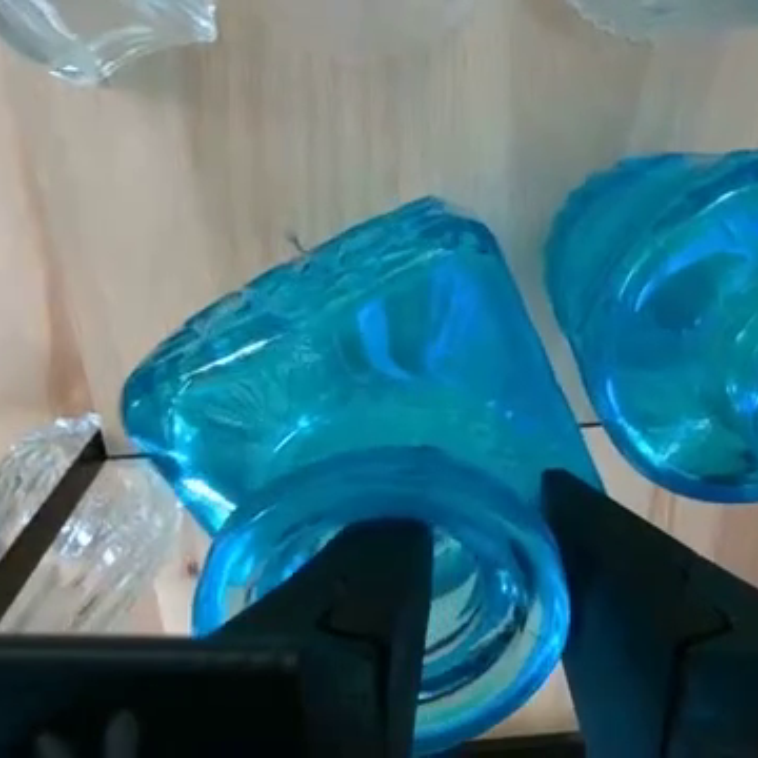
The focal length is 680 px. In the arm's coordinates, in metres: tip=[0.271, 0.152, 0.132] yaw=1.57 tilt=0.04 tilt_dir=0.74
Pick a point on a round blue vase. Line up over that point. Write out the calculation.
Round blue vase: pixel (754, 316)
Going straight down, the gripper lands at: (494, 503)
Error right in the picture ~ 0.044 m
Error up in the picture ~ 0.027 m
Picture right, in the arm's axes = (cos(yaw), sin(yaw)) = (cos(1.57), sin(1.57)) = (0.001, 1.000)
Picture up, in the arm's axes = (-sin(yaw), cos(yaw)) = (-1.000, 0.001)
Move = error right * picture right + error up * picture up = 0.044 * (0.001, 1.000) + 0.027 * (-1.000, 0.001) = (-0.027, 0.044) m
New position = tip + move = (0.271, 0.152) + (-0.027, 0.044) = (0.244, 0.196) m
Length of the move = sqrt((-0.027)**2 + 0.044**2) = 0.052 m
Lined up to begin with (within 0.02 m)? 0.052 >= 0.02, so no
